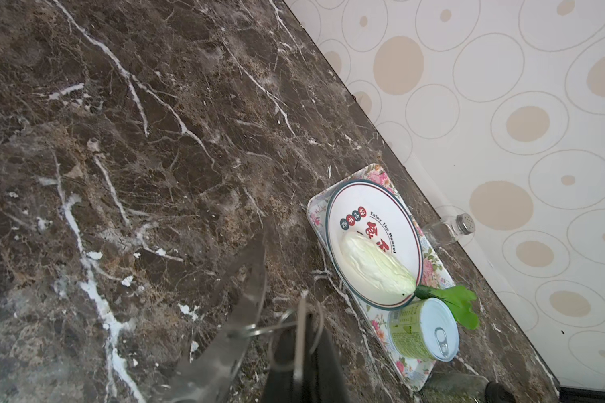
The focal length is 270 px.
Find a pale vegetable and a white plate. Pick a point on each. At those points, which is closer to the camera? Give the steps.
Pale vegetable: pixel (376, 266), depth ~ 37.5 cm
White plate: pixel (366, 209), depth ~ 46.6 cm
Depths: 37.5 < 46.6
Closer to the camera: pale vegetable
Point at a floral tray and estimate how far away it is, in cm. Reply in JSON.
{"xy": [414, 370], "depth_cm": 39.7}
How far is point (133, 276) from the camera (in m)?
0.28
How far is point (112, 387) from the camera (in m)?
0.24
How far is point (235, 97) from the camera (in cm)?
43.2
